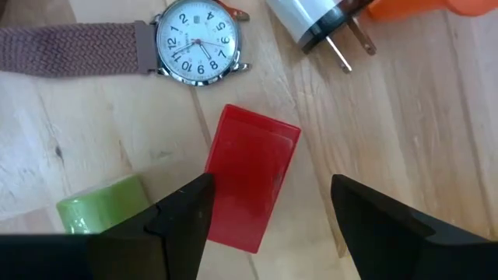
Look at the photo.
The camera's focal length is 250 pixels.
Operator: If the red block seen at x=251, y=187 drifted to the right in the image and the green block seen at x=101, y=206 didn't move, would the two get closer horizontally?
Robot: no
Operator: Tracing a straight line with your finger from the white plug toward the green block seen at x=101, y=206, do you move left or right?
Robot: left
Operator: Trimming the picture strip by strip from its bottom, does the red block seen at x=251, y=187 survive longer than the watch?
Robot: no
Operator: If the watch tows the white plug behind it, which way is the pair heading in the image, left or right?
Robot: left
